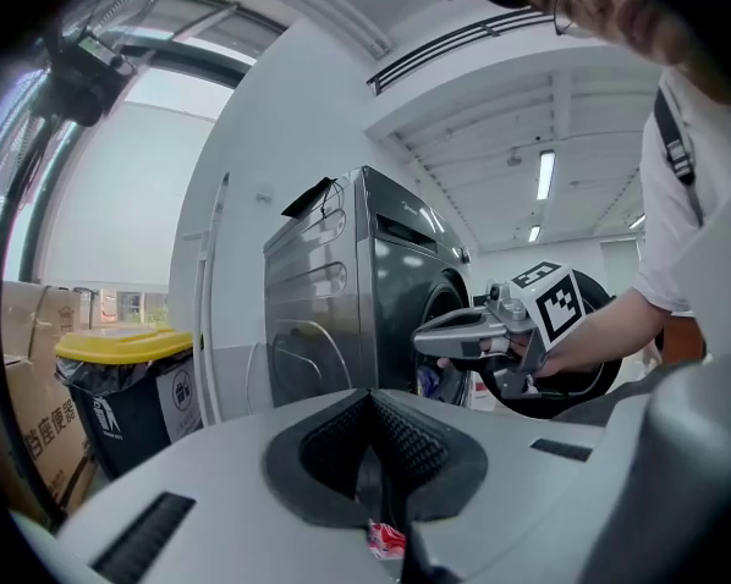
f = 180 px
The spot at pixel <399, 128> lies at roughly 170.4 centimeters from the camera.
Looking at the spot at pixel <264, 227> and the spot at pixel <333, 364>, the camera sits closer to the spot at pixel <333, 364>.
Relative to the camera, the spot at pixel <494, 303> sits at a depth of 20.9 centimeters.
The distance between the camera and the spot at pixel <529, 347> comes out to 14.8 centimeters.
The spot at pixel <323, 166> is at a depth of 111.0 centimeters.
